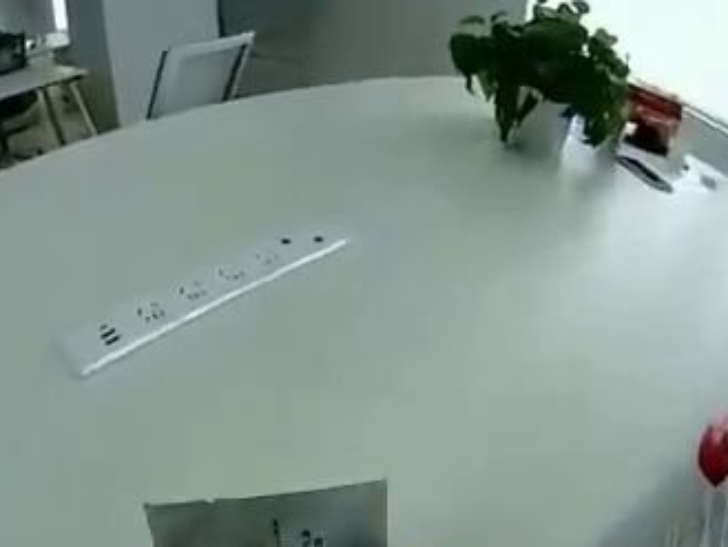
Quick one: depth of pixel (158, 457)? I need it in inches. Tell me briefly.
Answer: Around 9.9 inches.
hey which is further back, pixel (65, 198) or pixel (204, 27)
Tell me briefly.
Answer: Pixel (204, 27), by depth.
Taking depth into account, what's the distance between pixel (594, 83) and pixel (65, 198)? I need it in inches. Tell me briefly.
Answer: I'd say 34.5 inches.
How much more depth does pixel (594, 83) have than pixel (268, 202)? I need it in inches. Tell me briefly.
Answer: 6.8 inches, approximately.
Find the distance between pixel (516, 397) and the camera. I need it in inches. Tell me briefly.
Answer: The camera is 13.1 inches from pixel (516, 397).
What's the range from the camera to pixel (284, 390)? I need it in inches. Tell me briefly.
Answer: Pixel (284, 390) sits about 12.3 inches away.
